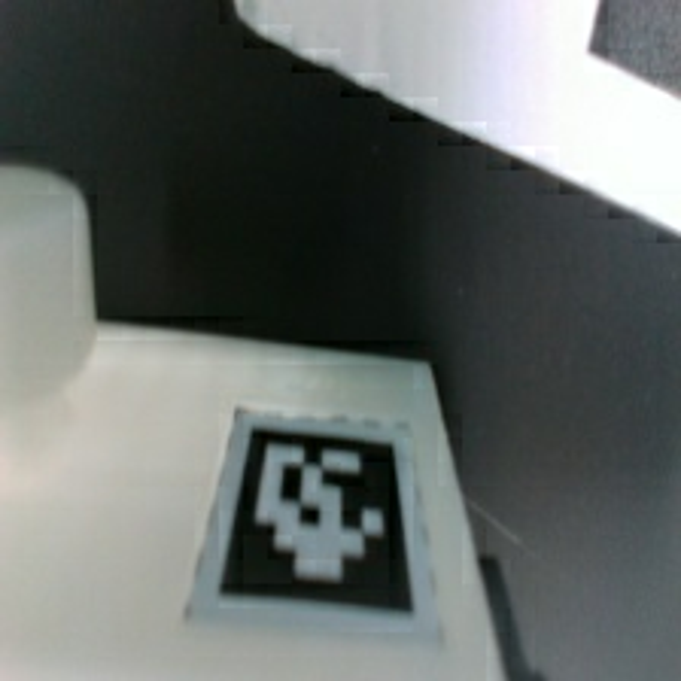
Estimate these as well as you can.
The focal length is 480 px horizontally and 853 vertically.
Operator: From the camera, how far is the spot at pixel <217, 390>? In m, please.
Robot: about 0.076 meters
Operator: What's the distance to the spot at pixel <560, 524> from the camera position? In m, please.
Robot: about 0.094 meters
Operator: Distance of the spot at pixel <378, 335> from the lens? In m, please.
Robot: about 0.087 meters
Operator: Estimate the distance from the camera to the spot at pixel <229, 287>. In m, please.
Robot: about 0.085 meters
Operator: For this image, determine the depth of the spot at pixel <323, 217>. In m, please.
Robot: about 0.083 meters
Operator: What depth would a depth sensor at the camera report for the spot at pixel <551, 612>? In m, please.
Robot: about 0.098 meters
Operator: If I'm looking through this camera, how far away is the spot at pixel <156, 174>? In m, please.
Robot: about 0.081 meters
